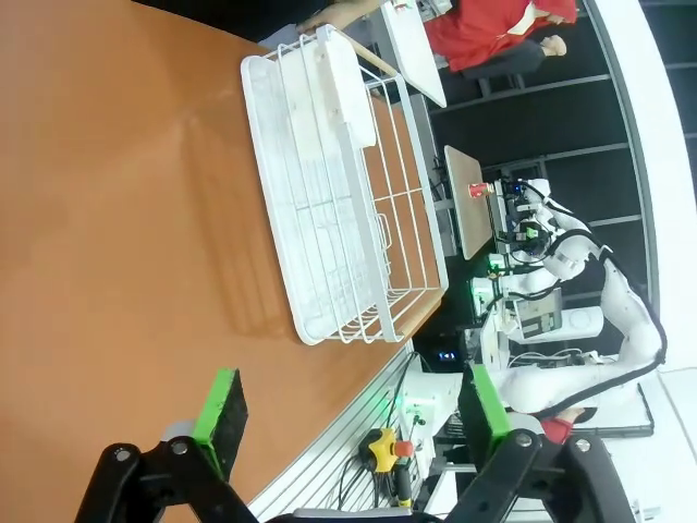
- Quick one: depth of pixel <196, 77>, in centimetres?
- Approximately 41.3 centimetres.
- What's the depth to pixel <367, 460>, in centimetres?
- Approximately 79.5 centimetres.
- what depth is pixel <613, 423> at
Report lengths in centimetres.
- Approximately 273.3 centimetres.
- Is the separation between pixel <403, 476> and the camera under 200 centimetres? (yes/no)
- Yes.
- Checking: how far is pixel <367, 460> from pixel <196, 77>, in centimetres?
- Approximately 78.6 centimetres.
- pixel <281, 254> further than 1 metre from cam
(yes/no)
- No.
